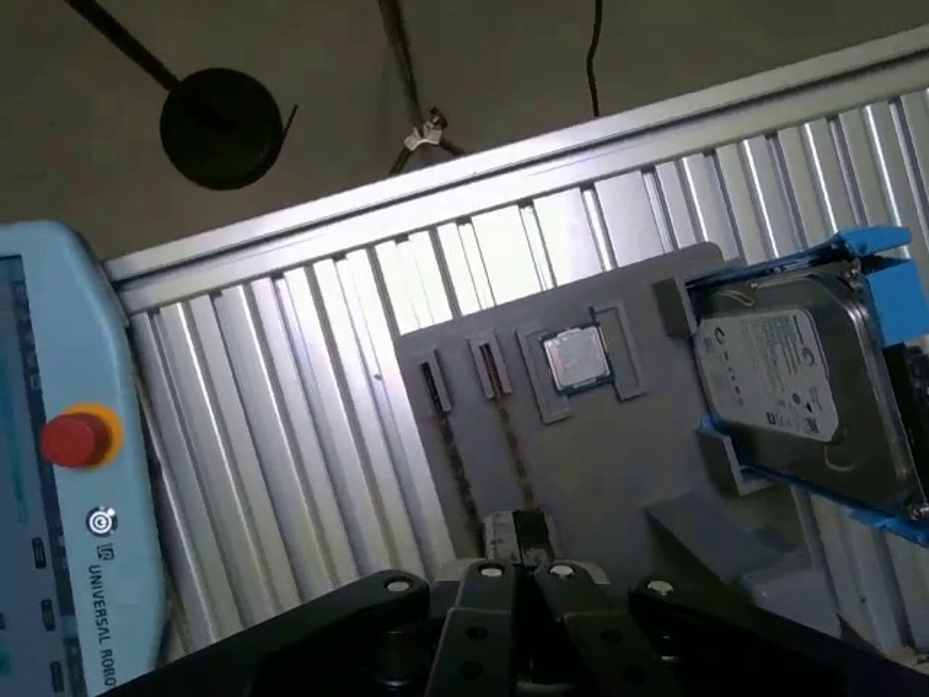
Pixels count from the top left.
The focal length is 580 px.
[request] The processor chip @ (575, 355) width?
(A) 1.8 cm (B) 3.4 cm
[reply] (B)
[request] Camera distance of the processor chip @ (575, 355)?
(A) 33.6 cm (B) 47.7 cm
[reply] (A)
